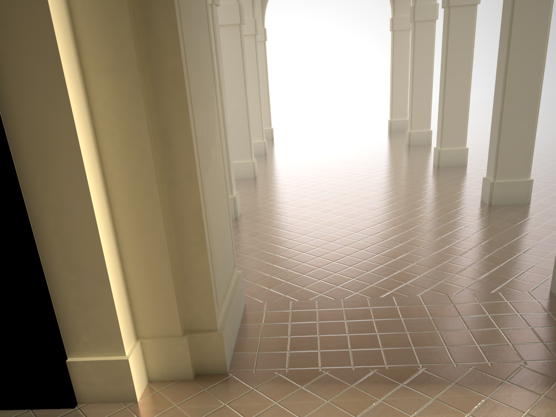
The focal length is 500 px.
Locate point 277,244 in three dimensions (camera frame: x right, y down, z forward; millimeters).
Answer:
(-14, 573, 7831)

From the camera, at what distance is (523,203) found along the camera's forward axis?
29.9 ft

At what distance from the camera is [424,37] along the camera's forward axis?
51.8 ft

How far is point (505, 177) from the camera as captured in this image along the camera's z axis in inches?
356

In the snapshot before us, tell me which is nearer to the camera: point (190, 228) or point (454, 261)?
point (190, 228)

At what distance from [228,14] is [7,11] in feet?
30.9

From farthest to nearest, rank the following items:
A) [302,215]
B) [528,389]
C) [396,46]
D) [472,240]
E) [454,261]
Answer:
[396,46]
[302,215]
[472,240]
[454,261]
[528,389]

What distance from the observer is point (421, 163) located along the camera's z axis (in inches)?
530

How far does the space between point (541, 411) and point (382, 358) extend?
1350 mm

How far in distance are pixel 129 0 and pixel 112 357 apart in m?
2.67

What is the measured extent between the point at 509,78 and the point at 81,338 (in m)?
7.84

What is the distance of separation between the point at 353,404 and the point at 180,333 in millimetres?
1598

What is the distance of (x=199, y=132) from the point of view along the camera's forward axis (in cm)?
417

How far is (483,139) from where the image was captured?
55.0 ft

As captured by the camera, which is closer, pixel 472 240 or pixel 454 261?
pixel 454 261

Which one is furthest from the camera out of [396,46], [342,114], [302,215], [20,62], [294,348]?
[342,114]

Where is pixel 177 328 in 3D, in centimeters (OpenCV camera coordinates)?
(-87, 104, 422)

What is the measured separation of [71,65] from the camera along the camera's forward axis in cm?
355

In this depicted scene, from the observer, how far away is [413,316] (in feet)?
17.1

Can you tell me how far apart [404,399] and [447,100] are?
10.0m

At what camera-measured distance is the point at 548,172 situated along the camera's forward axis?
37.3 feet

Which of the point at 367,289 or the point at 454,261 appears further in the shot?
the point at 454,261

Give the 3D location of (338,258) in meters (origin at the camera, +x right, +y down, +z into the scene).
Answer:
(0.86, 0.72, 7.04)
